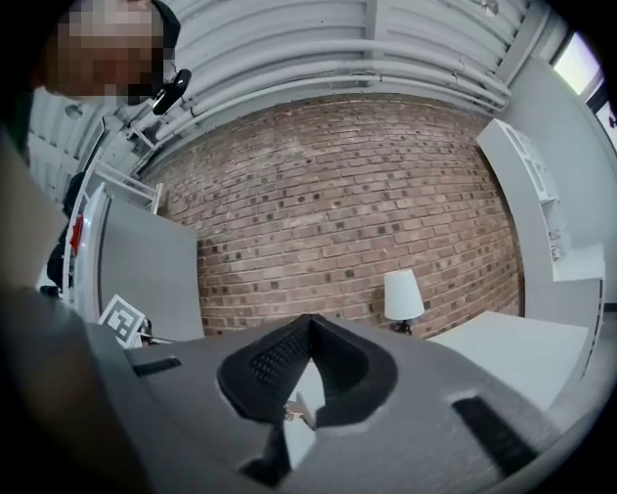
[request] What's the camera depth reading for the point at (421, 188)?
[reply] 26.1 in
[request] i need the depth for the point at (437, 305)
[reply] 22.3 in
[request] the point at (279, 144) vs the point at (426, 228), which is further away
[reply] the point at (279, 144)
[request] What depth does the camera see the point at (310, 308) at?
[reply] 25.9 in
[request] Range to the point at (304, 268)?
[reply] 27.2 in
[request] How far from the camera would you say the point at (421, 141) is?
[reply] 27.5 in
